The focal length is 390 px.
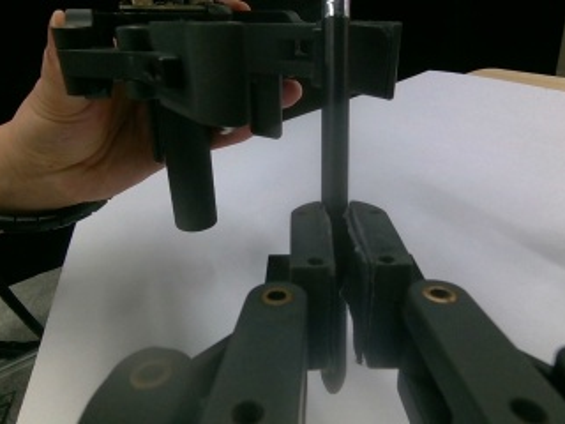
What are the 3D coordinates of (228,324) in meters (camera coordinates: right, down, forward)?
(-0.030, 0.064, 0.219)

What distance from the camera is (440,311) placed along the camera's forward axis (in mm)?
62

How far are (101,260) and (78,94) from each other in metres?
0.218

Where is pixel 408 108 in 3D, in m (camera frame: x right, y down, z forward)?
(0.148, -0.121, 0.443)

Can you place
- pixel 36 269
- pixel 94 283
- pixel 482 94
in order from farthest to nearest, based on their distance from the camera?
pixel 36 269 > pixel 482 94 > pixel 94 283

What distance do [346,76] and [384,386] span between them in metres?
0.134

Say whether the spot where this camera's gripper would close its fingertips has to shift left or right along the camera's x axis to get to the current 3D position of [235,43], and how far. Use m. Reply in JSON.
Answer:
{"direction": "left", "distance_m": 0.025}

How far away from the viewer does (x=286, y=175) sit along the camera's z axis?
366 millimetres

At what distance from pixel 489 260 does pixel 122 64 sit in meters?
0.203

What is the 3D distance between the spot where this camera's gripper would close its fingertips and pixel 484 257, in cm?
14.5

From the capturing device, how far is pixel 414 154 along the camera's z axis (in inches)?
13.47

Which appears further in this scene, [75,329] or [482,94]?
[482,94]

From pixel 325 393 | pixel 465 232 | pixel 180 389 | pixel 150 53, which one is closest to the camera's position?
pixel 180 389

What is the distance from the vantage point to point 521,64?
1.122m

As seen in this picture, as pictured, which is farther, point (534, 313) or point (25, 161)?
point (25, 161)

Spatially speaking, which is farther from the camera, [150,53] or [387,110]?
[387,110]

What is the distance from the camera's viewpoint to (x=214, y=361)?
6.4 cm

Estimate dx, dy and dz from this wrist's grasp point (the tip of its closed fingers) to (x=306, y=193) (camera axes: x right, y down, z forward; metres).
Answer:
(0.006, -0.022, 0.216)

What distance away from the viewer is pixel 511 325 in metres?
0.173

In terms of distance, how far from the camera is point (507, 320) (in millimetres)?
175

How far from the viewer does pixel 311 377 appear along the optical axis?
0.177m

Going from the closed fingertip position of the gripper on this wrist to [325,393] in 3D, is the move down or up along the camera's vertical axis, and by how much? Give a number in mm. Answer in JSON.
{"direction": "down", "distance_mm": 74}

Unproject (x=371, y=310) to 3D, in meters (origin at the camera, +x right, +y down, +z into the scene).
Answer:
(0.018, 0.019, 0.075)

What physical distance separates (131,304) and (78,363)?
0.148 feet

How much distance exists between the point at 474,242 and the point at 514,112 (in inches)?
8.52

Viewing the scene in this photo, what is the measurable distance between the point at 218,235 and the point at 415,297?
0.809 ft

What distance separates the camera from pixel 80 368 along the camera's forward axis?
0.219m
